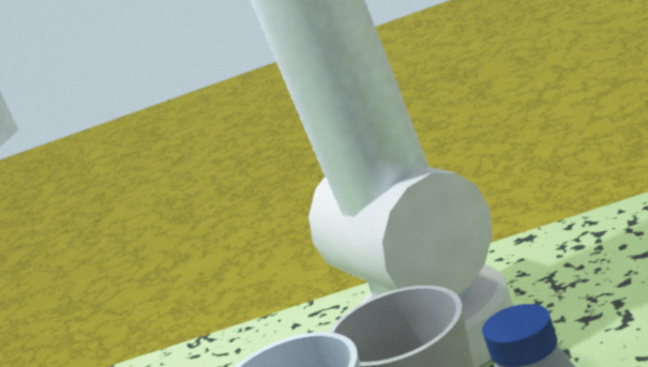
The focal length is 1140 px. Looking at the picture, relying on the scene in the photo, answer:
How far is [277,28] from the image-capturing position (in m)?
0.65

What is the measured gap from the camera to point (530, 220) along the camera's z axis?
2.76 m

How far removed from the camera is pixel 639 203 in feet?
2.77

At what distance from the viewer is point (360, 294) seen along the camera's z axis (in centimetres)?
86.4

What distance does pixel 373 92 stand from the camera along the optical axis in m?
0.67

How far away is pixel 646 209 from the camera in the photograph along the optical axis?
83.2cm

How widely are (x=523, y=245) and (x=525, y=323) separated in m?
0.36

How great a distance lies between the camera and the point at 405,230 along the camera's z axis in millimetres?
677

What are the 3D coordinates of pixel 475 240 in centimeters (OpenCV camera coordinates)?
(9.3, 3.5, 70.5)

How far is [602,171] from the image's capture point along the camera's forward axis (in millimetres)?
2873

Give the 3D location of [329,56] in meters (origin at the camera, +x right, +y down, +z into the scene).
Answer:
(0.003, -0.073, 0.653)

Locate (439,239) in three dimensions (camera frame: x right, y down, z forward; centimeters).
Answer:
(7.0, 3.4, 69.1)

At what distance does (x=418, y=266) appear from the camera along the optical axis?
0.69 m
